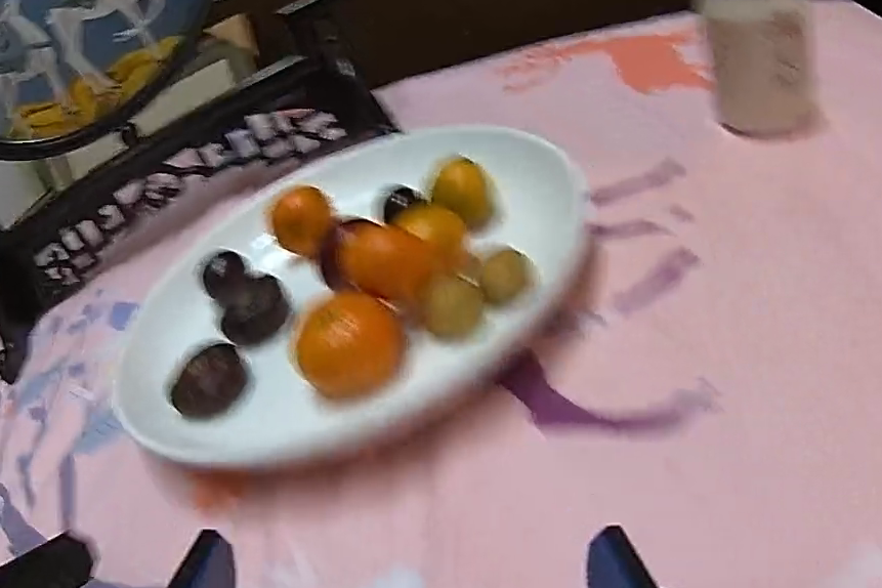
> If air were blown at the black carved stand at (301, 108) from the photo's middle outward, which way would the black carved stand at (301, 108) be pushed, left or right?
Left.
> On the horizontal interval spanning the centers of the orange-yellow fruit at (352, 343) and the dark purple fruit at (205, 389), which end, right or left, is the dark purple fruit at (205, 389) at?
Left.
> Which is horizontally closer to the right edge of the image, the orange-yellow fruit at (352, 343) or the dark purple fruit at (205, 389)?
The orange-yellow fruit.
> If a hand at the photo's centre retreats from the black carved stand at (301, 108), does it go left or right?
Right.
